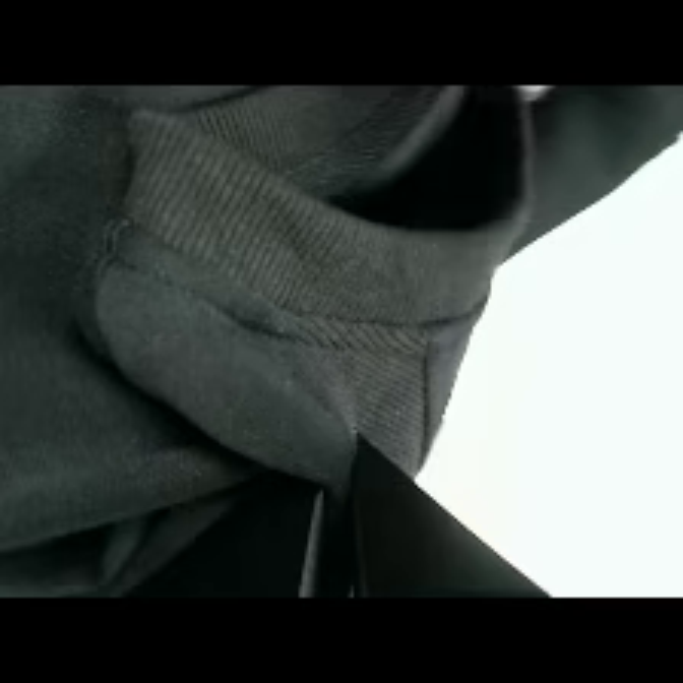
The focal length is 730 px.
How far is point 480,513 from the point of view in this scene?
0.919ft

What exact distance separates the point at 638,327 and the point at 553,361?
4.3 cm

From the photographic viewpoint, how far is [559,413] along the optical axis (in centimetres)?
28.7

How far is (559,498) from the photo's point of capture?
0.293 m

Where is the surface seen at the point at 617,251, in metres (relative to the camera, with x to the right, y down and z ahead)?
(0.115, -0.039, 0.283)

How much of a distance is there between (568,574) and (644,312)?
11.1 cm

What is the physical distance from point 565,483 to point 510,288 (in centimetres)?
8.5

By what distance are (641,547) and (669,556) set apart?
15 mm

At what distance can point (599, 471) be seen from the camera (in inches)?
11.76

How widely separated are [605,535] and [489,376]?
92mm

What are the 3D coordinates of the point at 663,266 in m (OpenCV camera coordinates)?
(0.138, -0.035, 0.293)

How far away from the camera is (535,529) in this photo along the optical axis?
0.291 metres

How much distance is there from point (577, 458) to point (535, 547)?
1.55 inches

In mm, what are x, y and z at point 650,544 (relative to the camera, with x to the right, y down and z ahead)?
(141, 81, 310)

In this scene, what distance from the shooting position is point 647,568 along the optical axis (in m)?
0.309

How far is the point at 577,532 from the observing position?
0.299 m

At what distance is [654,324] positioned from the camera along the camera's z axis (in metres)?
0.297

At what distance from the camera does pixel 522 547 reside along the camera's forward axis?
0.952 ft
